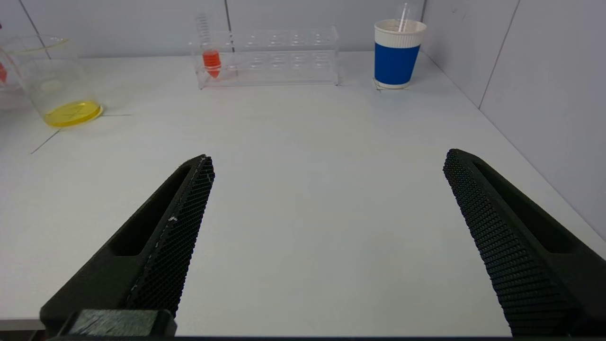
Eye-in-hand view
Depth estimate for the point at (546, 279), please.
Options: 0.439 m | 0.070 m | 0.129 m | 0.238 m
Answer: 0.070 m
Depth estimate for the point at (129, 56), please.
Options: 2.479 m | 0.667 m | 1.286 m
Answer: 0.667 m
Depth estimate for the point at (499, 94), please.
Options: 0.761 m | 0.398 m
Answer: 0.398 m
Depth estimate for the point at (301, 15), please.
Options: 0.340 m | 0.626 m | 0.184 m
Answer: 0.626 m
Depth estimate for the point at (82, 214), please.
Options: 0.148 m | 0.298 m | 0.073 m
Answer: 0.298 m
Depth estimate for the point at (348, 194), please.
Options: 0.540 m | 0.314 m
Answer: 0.314 m
